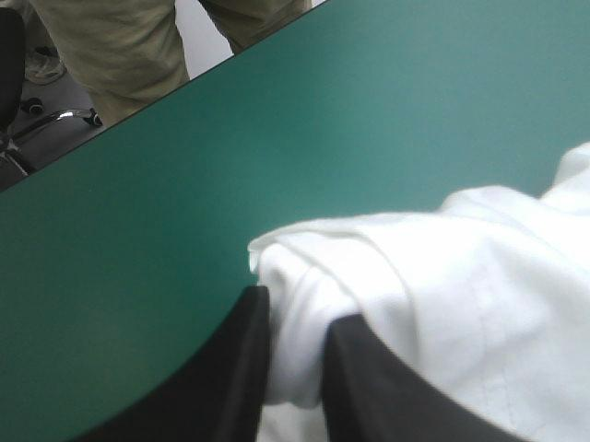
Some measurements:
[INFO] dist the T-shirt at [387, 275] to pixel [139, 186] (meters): 0.266
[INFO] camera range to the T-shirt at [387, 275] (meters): 0.106
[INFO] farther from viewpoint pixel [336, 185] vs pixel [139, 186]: pixel [139, 186]
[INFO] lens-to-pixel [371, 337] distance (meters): 0.089
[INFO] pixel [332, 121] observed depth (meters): 0.316
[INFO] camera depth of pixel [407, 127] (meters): 0.292
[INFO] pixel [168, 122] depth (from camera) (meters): 0.356
